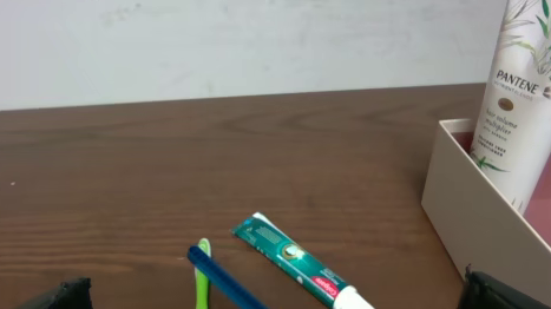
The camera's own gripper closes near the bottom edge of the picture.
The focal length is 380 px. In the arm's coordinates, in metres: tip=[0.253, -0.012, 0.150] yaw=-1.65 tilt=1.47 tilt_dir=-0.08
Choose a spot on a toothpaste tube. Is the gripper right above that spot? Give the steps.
Toothpaste tube: at (303, 269)
Going straight down, the gripper lands: below the picture
Gap right in the picture ≈ 0.025 m
Gap up in the picture ≈ 0.138 m
Picture right, in the arm's axes = (cos(yaw), sin(yaw)) = (cos(-1.65), sin(-1.65)) = (-0.079, -0.997)
Picture up, in the arm's axes = (-sin(yaw), cos(yaw)) = (0.997, -0.079)
Move = gap right × picture right + gap up × picture up = 0.025 × (-0.079, -0.997) + 0.138 × (0.997, -0.079) = (0.136, -0.036) m
Goal = tip + move = (0.253, -0.012) + (0.136, -0.036) = (0.389, -0.048) m
Distance to move = √(0.136² + (-0.036)²) = 0.141 m
Lined up (within 0.02 m)? 0.141 ≥ 0.02, so no
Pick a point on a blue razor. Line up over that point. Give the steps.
Blue razor: at (247, 302)
Going straight down, the gripper lands: below the picture
Gap right in the picture ≈ -0.017 m
Gap up in the picture ≈ 0.114 m
Picture right, in the arm's axes = (cos(yaw), sin(yaw)) = (cos(-1.65), sin(-1.65)) = (-0.079, -0.997)
Picture up, in the arm's axes = (-sin(yaw), cos(yaw)) = (0.997, -0.079)
Move = gap right × picture right + gap up × picture up = -0.017 × (-0.079, -0.997) + 0.114 × (0.997, -0.079) = (0.115, 0.008) m
Goal = tip + move = (0.253, -0.012) + (0.115, 0.008) = (0.368, -0.004) m
Distance to move = √(0.115² + 0.008²) = 0.115 m
Lined up before the move (within 0.02 m)? 0.115 ≥ 0.02, so no
